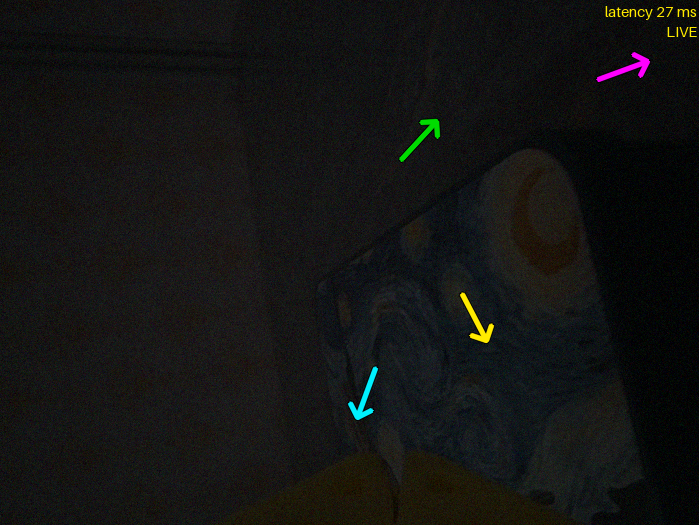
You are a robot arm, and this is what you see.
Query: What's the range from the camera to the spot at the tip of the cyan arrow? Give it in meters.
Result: 0.223
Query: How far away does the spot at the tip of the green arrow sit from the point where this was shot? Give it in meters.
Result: 0.296
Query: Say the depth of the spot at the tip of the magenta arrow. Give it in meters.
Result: 0.173
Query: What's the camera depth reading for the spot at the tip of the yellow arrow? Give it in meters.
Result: 0.134
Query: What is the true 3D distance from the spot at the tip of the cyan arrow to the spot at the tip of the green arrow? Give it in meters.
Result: 0.152
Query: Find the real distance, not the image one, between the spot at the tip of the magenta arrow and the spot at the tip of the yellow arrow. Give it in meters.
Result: 0.105
